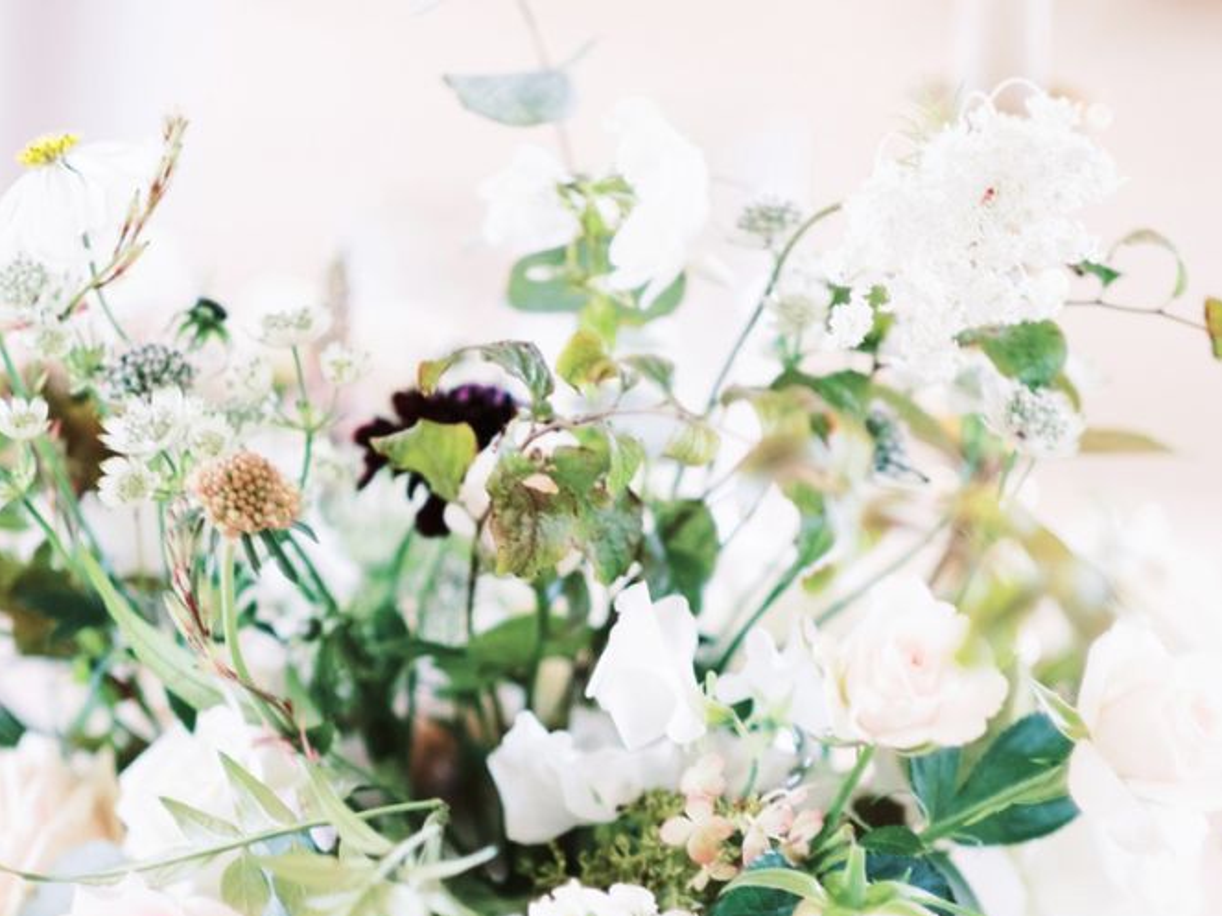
The z-distance from the camera to the white rose located at [1162, 738] is 73.2 centimetres.
Straight-line distance, the scabiosa seed pod located at [246, 494] to the white rose located at [1162, 738]: 27.5 centimetres.
Point [6, 233] and point [470, 830] sit about 26.8 centimetres from each other.
The distance between the lens and the scabiosa seed pod located at [246, 494] is 72.6 centimetres.
The distance from point [426, 483] to point [974, 800] is 20.0 centimetres.
The distance between the lens and point [470, 830] is 89.6 centimetres.
The depth of point [6, 233] is 75.9 centimetres.
The range from the camera to point [426, 483] is 80.1 centimetres.
